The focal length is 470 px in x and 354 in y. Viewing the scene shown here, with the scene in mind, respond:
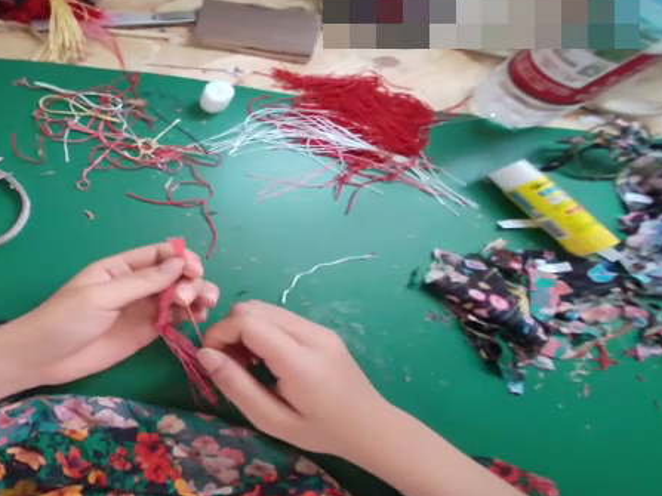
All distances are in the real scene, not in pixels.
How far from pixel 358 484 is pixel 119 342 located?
17.7 cm

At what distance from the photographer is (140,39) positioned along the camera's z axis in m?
0.344

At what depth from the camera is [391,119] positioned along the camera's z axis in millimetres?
387

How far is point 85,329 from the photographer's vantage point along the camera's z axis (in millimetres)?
211

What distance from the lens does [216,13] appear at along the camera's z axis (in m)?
0.365

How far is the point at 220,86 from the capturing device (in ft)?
1.085

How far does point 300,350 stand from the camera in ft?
0.772

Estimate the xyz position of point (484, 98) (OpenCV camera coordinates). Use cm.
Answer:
(9.7, -14.3, 43.2)

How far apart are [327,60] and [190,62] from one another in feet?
0.344

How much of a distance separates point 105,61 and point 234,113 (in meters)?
0.110

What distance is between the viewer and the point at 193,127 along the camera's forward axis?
1.097ft

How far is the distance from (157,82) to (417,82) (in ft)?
0.652

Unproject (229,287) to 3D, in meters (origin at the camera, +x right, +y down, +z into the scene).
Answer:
(-0.062, 0.034, 0.307)

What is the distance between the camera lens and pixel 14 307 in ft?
0.793

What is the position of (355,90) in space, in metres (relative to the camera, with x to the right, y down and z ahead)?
(0.012, -0.150, 0.388)

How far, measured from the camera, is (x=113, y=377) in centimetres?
25.2
